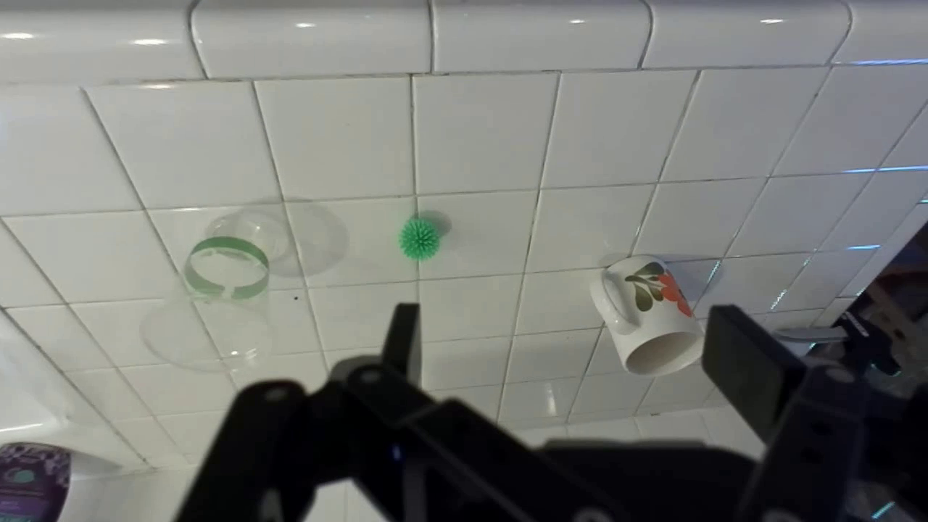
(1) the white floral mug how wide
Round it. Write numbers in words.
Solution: three inches
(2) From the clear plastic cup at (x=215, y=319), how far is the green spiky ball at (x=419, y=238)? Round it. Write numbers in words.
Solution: nine inches
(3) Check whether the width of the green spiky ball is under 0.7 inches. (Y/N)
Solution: N
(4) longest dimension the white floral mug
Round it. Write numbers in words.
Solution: five inches
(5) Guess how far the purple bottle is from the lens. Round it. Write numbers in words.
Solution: twenty-six inches
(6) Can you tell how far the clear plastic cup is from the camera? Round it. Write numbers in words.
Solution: twenty-one inches
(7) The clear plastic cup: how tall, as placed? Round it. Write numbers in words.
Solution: two inches
